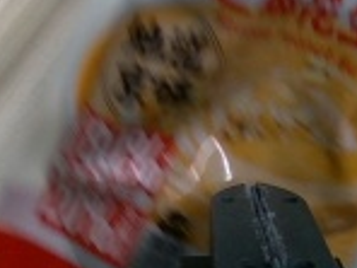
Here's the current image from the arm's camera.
does the spot at [46, 153] sit closer to the lens than the spot at [109, 247] does
No
how far is the spot at [128, 184] from the spot at [87, 107] in real life
1.5 centimetres
In this image, which is closer: the spot at [124, 264] or the spot at [44, 114]?
The spot at [124, 264]
Is the spot at [128, 184] at less than 6.4 centimetres from the camera?
No
Estimate the camera's range to the spot at [128, 204].
9.3 centimetres
Find out if the spot at [87, 107] is farther than 5.7 centimetres from the camera
Yes
